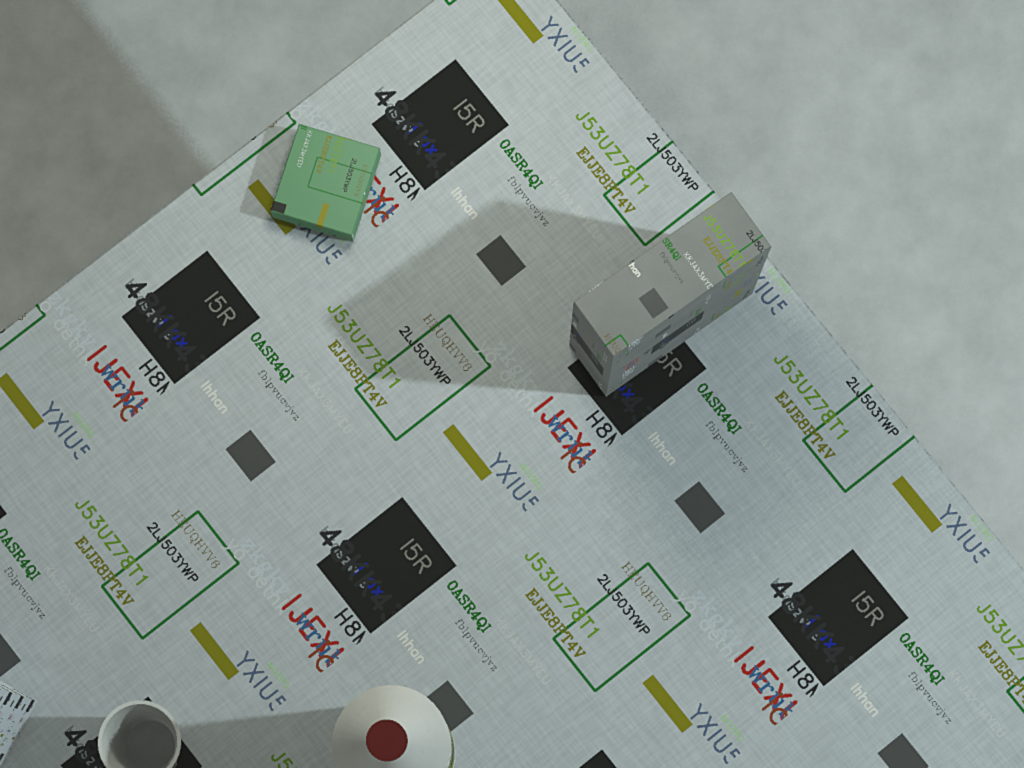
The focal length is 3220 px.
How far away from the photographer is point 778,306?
2688 millimetres

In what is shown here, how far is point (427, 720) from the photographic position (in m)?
2.385

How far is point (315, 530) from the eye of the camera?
266.1cm

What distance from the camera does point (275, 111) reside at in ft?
11.024

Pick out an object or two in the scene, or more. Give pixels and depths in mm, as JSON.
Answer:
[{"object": "bottle", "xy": [392, 731], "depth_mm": 2327}]

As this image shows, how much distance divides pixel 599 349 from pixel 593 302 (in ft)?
0.180

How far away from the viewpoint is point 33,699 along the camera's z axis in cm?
263.0

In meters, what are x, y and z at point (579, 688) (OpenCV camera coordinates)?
(0.055, 0.250, 2.641)

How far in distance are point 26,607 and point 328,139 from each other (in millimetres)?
461

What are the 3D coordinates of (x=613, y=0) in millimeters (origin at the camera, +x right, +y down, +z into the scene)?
(106, -402, 3377)

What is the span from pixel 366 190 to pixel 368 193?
2.2 cm

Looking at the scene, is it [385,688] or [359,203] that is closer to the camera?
[385,688]

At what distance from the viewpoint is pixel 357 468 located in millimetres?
2668

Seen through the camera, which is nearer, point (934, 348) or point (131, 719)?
point (131, 719)

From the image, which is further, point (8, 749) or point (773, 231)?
point (773, 231)

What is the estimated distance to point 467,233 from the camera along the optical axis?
2.697 meters

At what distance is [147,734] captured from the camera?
8.635ft

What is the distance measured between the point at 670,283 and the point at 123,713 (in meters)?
0.559
